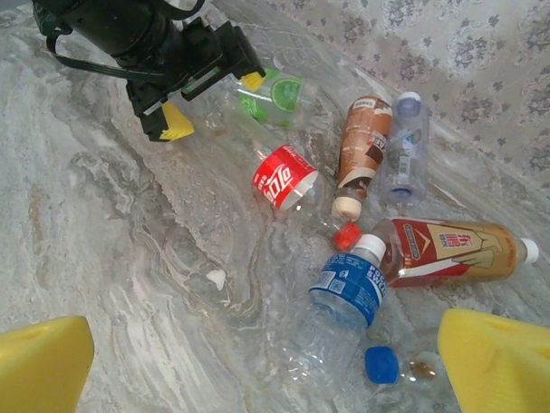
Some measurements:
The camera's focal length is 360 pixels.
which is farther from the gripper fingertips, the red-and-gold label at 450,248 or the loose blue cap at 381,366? red-and-gold label
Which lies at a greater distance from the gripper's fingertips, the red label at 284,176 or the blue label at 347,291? red label
